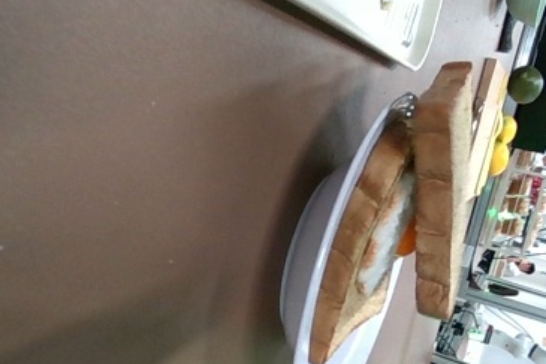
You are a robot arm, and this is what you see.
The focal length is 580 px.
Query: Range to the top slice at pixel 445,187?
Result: 297 mm
